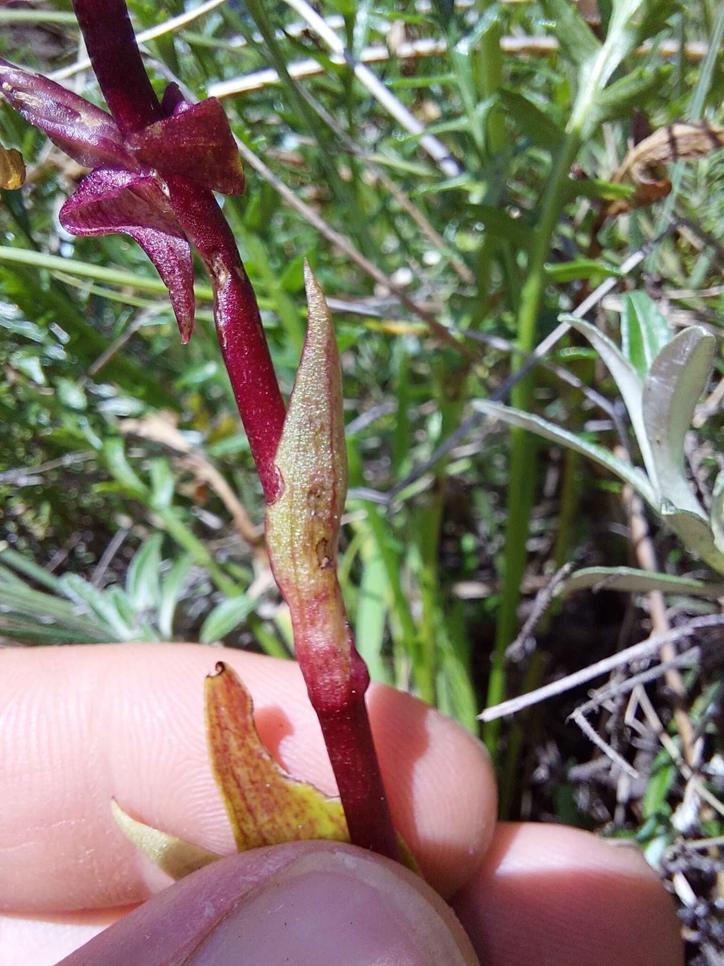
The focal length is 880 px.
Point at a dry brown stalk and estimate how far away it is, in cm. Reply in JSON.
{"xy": [657, 612], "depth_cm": 11.3}
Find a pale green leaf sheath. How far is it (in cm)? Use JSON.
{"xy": [313, 501], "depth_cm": 6.9}
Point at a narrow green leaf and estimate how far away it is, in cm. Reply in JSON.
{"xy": [571, 444], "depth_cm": 8.4}
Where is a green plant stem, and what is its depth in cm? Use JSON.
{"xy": [521, 437], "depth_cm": 11.0}
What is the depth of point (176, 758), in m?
0.12
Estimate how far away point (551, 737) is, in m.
0.13
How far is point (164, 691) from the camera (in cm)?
12.1
